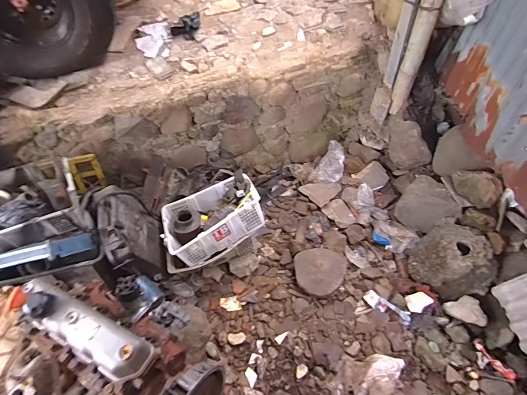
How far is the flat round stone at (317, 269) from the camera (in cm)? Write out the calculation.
Endpoints: (294, 269), (346, 269)
Actual size ≈ 26.8 cm
Size in pixels = 346 - 294 = 52 px
Focal length ≈ 330 px
Depth = focal length · actual size / size in pixels = 330 · 26.8 / 52 = 170.1 cm
